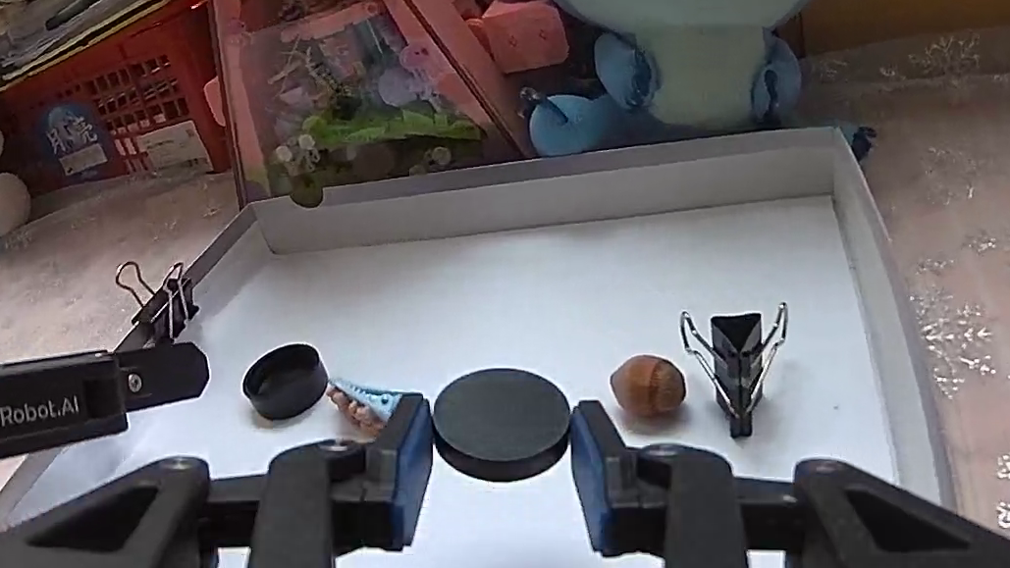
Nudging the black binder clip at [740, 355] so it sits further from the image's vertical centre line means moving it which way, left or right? right
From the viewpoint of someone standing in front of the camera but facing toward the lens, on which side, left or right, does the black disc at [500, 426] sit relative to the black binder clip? right
